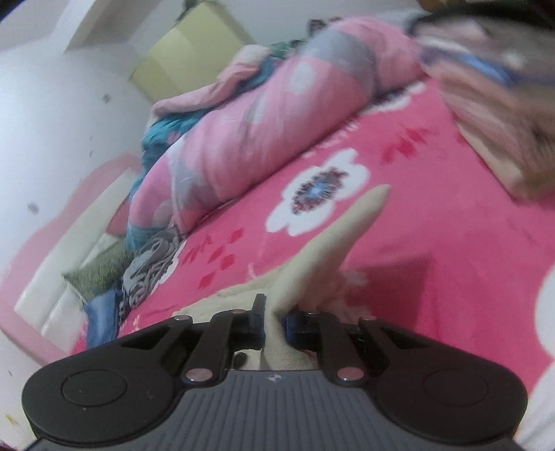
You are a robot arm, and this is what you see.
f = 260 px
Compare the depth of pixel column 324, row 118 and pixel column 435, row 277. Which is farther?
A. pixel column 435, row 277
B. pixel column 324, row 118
B
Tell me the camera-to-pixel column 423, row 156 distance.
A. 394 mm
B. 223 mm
A
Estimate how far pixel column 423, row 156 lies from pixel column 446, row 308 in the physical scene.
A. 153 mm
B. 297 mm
B
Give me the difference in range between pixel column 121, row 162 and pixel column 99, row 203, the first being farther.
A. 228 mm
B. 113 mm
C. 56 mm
A
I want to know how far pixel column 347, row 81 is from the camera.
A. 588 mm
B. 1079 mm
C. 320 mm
A
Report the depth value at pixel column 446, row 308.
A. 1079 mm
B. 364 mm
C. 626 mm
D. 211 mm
D
